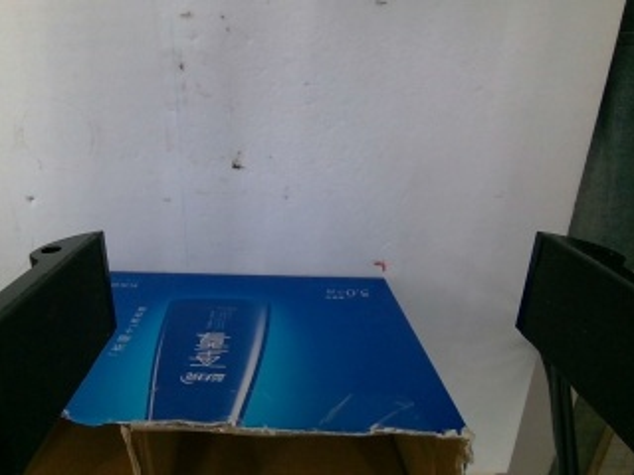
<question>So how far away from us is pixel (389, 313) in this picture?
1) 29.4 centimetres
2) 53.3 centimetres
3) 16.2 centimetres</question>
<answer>1)</answer>
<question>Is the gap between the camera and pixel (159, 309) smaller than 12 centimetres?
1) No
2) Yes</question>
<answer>1)</answer>
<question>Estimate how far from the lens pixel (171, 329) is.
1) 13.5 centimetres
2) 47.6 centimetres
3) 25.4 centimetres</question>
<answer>3)</answer>
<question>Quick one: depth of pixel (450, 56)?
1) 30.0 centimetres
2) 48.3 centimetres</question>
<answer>1)</answer>
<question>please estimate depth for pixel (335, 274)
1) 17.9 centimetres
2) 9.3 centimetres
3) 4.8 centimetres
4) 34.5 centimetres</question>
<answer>4)</answer>
